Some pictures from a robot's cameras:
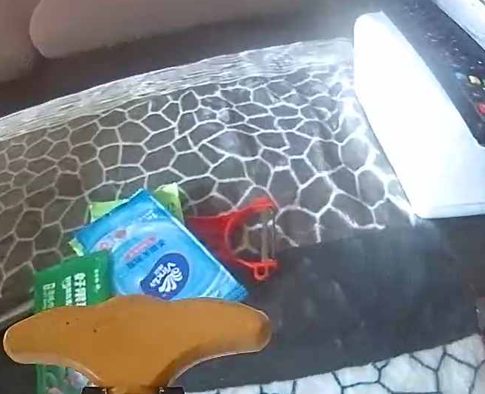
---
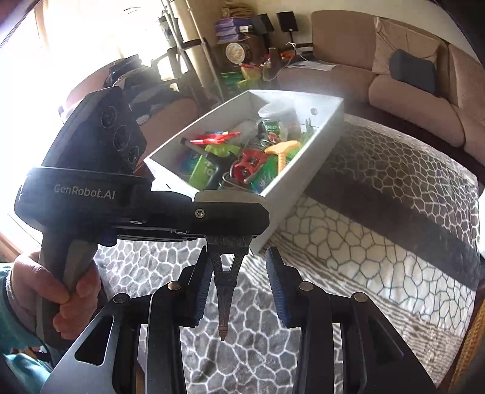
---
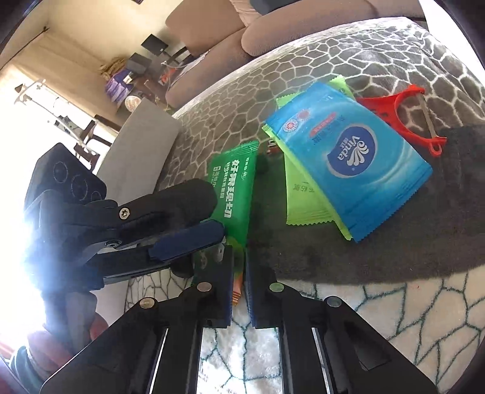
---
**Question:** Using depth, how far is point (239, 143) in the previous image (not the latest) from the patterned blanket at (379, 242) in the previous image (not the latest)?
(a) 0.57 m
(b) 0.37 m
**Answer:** (b) 0.37 m

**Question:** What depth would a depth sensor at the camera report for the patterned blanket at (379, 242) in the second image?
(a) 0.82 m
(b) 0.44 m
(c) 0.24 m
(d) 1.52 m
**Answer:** (c) 0.24 m

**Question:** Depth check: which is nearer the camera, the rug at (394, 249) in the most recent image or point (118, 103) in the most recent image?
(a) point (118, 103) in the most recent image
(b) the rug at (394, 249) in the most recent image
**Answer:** (b) the rug at (394, 249) in the most recent image

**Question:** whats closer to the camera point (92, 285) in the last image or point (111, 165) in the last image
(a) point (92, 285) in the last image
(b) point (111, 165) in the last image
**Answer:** (a) point (92, 285) in the last image

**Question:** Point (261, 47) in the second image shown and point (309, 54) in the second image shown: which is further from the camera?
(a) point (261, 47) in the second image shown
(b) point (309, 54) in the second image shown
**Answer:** (a) point (261, 47) in the second image shown

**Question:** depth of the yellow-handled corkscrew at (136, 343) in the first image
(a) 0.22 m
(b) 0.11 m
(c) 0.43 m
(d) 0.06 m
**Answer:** (b) 0.11 m

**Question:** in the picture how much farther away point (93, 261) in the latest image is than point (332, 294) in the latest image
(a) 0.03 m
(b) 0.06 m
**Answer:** (a) 0.03 m

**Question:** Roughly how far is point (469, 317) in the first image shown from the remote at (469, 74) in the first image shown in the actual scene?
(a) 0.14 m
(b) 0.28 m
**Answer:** (a) 0.14 m

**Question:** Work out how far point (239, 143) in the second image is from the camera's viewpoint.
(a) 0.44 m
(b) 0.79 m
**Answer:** (a) 0.44 m

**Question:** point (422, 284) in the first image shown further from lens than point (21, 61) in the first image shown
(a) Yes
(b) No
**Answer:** (b) No

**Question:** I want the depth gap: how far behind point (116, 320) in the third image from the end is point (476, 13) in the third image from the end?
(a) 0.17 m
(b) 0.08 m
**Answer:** (a) 0.17 m

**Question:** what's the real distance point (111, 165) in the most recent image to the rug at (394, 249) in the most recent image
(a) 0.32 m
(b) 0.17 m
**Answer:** (a) 0.32 m

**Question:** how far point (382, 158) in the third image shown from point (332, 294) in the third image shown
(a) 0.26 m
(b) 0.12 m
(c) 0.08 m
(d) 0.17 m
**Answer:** (c) 0.08 m

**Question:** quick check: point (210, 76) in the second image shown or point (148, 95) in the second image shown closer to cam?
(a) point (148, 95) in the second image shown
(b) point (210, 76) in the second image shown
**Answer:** (a) point (148, 95) in the second image shown

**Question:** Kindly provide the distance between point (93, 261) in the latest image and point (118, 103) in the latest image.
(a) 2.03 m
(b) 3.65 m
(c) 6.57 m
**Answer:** (a) 2.03 m

